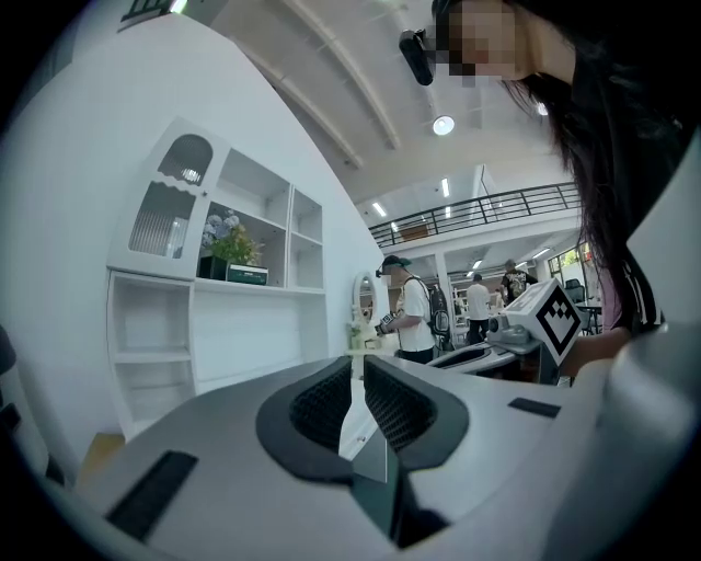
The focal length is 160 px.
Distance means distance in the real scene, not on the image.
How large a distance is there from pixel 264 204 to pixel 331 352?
3.482 ft

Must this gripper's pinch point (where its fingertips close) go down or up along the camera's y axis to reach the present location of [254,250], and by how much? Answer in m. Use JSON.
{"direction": "up", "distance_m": 0.189}

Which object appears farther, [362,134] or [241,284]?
[362,134]

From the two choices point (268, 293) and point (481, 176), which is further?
point (481, 176)

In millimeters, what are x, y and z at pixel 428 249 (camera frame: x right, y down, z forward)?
(1711, -642, 3510)

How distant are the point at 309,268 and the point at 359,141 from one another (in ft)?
16.602

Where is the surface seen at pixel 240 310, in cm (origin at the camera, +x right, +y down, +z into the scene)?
(-58.5, 17.2, 75.7)

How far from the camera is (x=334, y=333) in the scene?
4.394 feet

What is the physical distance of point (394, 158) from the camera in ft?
14.424

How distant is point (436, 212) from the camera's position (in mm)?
3931

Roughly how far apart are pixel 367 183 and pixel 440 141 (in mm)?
2571

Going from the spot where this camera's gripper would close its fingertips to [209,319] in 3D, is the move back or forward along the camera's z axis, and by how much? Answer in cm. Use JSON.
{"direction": "forward", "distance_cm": 50.7}

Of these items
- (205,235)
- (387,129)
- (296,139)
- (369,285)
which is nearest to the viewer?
(205,235)

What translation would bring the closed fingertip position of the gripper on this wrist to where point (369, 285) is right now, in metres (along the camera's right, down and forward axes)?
(0.197, 0.041, 1.894)

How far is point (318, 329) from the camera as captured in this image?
1007 millimetres

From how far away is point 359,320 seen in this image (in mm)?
1607

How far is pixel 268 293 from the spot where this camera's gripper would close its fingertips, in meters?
0.823

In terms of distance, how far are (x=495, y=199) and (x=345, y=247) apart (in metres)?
4.371

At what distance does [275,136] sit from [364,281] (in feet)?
5.551

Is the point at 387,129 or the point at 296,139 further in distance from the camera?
the point at 387,129

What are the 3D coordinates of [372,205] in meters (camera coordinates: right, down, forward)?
(0.691, -2.491, 5.404)

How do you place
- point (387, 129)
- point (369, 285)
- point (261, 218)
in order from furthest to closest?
1. point (387, 129)
2. point (369, 285)
3. point (261, 218)

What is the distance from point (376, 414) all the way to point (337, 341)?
1.357 metres

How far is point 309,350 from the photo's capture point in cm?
101.6

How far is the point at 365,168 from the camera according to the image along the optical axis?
4.920 m

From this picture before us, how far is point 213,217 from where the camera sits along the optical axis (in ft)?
1.653

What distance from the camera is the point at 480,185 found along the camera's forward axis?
4.061 m
